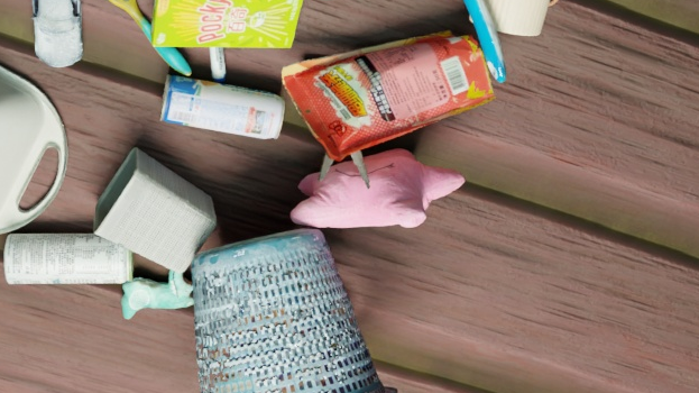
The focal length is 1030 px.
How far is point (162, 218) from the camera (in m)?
1.125
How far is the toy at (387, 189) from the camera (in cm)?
114.4
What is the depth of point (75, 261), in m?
1.167
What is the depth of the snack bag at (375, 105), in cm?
111.6
